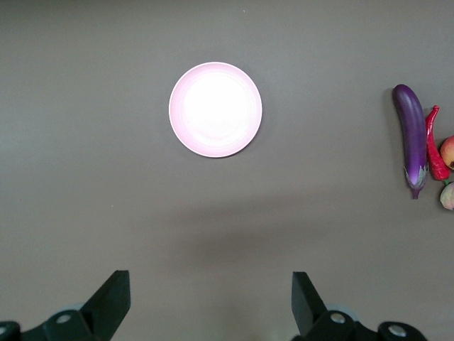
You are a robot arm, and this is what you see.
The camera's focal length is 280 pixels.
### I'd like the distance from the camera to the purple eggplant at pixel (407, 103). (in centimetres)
55.3

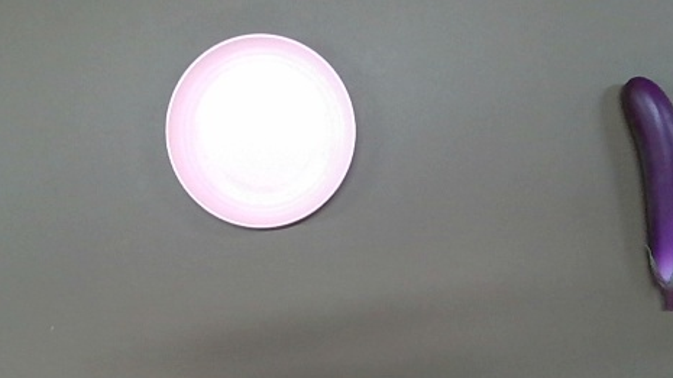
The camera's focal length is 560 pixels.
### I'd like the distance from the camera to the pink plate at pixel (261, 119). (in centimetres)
59.4

